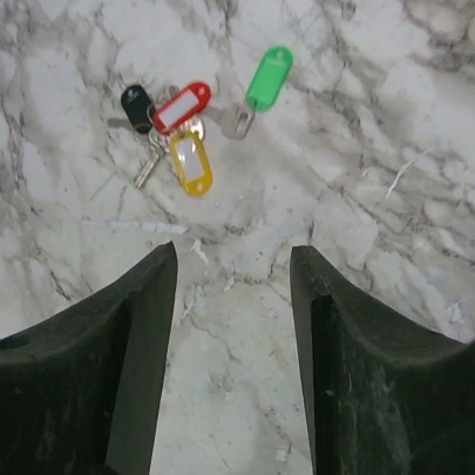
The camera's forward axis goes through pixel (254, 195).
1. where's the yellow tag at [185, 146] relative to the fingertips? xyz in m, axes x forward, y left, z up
(0.172, 0.041, 0.053)
